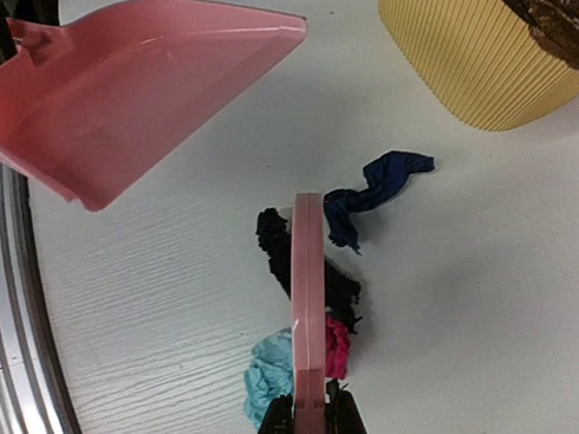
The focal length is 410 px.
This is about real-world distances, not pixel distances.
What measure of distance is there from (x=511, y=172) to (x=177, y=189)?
282 mm

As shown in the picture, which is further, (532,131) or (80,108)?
(532,131)

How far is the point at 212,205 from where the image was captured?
0.320 m

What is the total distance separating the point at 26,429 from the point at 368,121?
404 millimetres

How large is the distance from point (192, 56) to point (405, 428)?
29.0 cm

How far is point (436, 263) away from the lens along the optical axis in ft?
0.979

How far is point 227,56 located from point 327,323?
18.9cm

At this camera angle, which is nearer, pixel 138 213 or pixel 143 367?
pixel 143 367

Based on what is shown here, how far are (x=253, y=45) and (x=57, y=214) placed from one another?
0.248m

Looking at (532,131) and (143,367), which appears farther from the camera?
(532,131)

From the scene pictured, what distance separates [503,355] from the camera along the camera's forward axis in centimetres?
27.7

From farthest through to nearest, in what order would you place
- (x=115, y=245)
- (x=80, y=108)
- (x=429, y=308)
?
(x=115, y=245), (x=429, y=308), (x=80, y=108)

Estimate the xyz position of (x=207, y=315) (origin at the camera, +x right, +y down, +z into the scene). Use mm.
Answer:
(-63, 75, 300)

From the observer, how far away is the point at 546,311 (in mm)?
282

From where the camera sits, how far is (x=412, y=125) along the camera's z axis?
1.071 feet

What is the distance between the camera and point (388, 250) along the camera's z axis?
30.3cm

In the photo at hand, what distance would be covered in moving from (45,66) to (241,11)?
113 mm

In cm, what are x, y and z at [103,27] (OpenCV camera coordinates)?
(-11.2, -11.1, 20.7)

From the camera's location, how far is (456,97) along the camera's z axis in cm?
30.5

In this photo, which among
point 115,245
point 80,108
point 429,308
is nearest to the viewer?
point 80,108

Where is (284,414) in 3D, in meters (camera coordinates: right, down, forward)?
(-0.002, 0.043, 0.081)

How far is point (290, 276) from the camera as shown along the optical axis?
29.6 cm

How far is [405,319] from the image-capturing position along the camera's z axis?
11.41 inches
